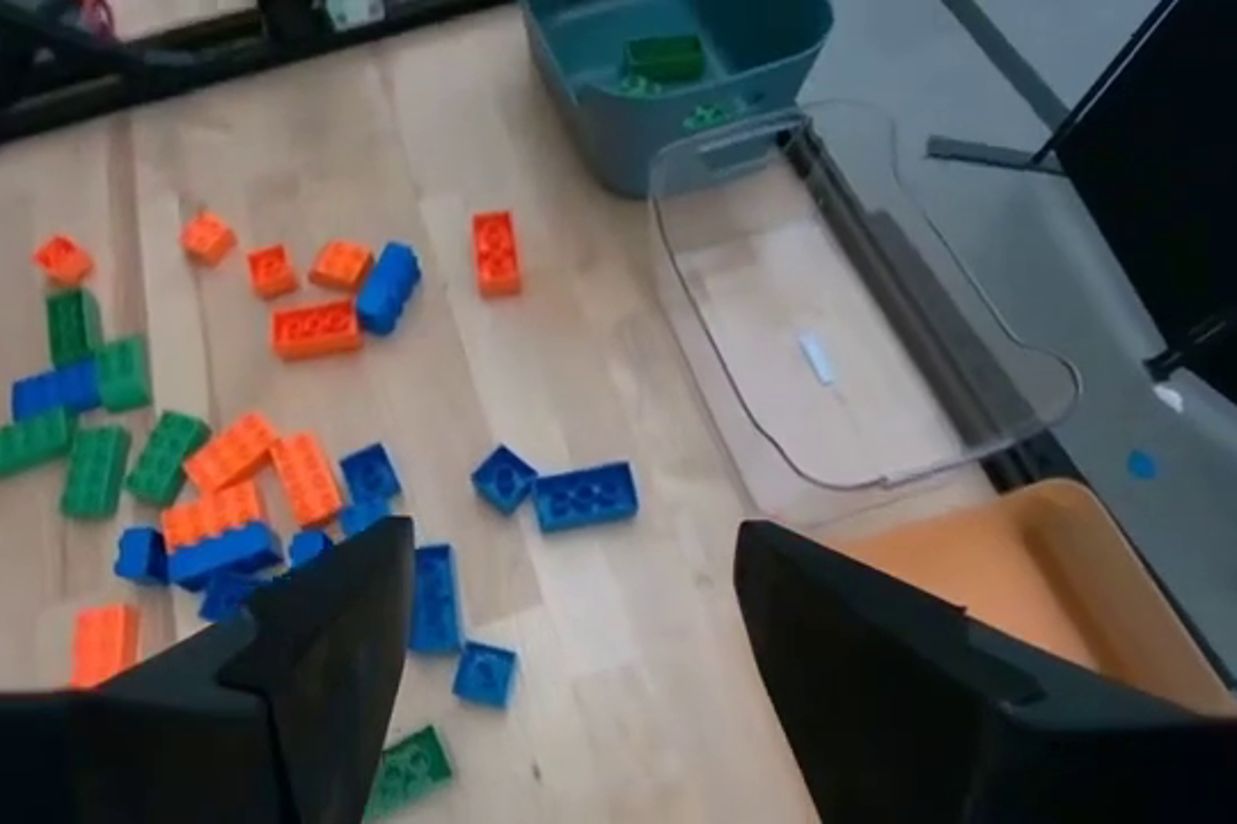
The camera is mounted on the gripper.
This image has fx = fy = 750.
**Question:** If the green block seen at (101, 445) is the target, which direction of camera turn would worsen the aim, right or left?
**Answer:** right

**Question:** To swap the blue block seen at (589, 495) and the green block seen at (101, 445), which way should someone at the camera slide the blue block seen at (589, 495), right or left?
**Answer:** left

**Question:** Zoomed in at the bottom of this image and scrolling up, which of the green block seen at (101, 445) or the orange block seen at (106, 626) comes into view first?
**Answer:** the orange block

